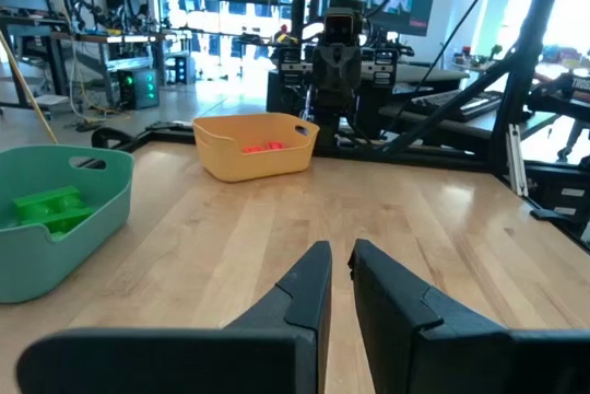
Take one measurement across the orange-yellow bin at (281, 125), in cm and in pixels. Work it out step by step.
Real span: about 19.5 cm
Edge pixels: (198, 150), (314, 143)
Apparent span = sqrt((314 - 198)^2 + (150 - 143)^2) = 116 px
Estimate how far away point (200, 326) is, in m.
0.295
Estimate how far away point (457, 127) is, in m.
0.813
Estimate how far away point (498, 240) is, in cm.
47.8
